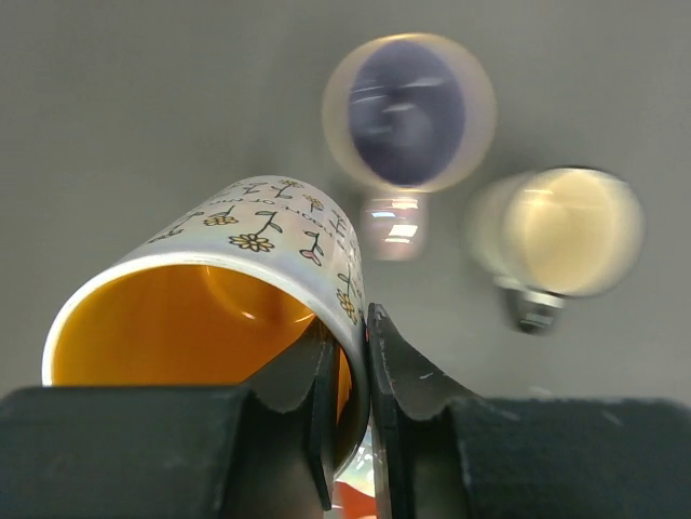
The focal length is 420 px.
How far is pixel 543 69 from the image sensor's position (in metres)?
0.354

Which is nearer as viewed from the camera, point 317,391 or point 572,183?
point 317,391

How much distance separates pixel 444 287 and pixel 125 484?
0.351 m

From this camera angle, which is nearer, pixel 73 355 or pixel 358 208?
pixel 73 355

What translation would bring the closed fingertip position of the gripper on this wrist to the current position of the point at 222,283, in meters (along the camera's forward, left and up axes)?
(0.038, 0.058, 0.009)

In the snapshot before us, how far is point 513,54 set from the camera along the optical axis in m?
0.350

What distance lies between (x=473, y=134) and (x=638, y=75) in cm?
23.3

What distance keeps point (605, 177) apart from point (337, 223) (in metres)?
0.217

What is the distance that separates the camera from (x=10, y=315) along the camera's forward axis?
0.338m

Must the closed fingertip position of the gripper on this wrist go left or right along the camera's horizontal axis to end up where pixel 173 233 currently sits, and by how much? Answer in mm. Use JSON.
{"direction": "left", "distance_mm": 52}

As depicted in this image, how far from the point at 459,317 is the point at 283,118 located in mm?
225

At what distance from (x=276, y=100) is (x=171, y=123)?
86mm

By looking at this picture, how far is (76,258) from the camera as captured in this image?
33.8 centimetres

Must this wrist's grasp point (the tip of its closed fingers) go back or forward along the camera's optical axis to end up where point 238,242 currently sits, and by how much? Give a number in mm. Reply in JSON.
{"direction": "back", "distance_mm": 36}

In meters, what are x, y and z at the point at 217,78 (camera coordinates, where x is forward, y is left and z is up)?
(0.332, 0.106, 0.144)

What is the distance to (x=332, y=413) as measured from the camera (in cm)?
10.7

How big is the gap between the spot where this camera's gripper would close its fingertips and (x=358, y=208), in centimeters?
21.3

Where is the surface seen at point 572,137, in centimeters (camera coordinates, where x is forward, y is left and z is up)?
(36.2, -19.2, 10.6)

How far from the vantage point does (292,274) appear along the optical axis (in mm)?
109

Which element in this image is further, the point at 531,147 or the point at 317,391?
the point at 531,147

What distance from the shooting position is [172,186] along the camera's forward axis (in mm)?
338

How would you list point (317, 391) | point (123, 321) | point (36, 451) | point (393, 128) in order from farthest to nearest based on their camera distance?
point (393, 128), point (123, 321), point (317, 391), point (36, 451)

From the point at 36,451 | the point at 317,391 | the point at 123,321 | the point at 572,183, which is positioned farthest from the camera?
the point at 572,183

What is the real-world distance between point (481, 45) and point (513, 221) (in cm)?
16.4

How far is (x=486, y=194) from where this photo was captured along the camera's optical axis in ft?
1.137

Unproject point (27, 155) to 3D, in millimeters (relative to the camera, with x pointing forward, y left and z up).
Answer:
(326, 253, 82)

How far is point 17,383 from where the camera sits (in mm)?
345
